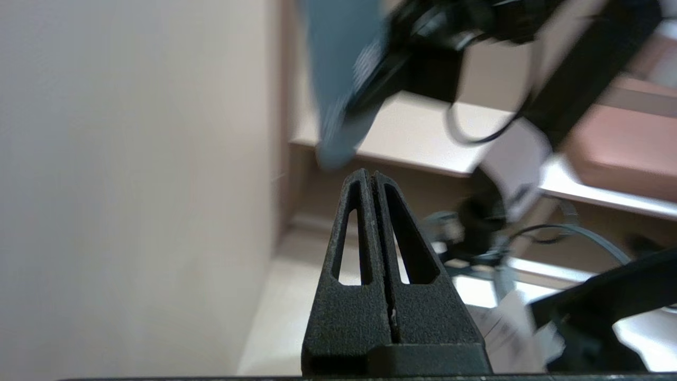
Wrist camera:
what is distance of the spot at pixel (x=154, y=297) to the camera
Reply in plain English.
Roughly 39.8 cm from the viewpoint.

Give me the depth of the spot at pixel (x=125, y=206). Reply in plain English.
33.0 cm.

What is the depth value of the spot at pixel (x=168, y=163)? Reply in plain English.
39.5 cm, roughly.

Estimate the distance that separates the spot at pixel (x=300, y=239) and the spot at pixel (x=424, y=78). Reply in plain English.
Somewhere around 102.7 cm.

